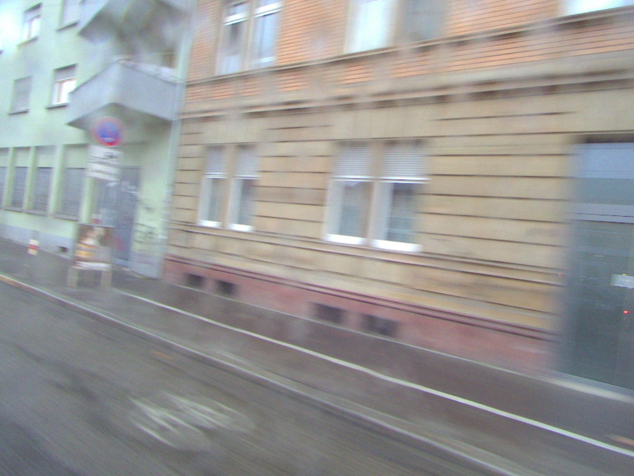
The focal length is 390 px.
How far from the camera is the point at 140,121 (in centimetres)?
877

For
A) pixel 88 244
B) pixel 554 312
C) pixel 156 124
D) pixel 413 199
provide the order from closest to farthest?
1. pixel 554 312
2. pixel 413 199
3. pixel 88 244
4. pixel 156 124

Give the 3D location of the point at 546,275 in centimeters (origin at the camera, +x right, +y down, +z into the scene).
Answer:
(328, 52, 536)

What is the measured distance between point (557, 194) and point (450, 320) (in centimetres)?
235

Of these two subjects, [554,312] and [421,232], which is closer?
[554,312]

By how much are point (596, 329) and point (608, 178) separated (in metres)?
2.04

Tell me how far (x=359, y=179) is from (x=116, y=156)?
5299 millimetres

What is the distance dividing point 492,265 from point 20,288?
8.72 metres

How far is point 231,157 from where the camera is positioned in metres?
9.28

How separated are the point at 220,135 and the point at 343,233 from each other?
12.8 ft

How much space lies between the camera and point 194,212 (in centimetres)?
988

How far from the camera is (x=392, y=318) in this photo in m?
6.56

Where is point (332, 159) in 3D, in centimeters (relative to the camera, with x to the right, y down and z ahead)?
(32, -148, 769)

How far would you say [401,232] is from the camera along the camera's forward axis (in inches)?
290

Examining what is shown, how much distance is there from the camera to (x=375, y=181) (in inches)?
277

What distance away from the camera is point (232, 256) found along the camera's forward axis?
9026mm

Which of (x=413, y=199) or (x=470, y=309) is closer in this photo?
(x=470, y=309)

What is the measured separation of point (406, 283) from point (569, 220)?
2.59 meters

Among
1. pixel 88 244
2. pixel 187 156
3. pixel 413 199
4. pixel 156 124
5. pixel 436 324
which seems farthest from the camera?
pixel 156 124

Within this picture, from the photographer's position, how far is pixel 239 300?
8614mm

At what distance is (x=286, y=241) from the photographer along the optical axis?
812 cm

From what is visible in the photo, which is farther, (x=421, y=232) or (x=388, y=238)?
(x=388, y=238)

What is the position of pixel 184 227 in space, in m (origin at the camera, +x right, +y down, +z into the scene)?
(-3.30, -0.24, 10.03)
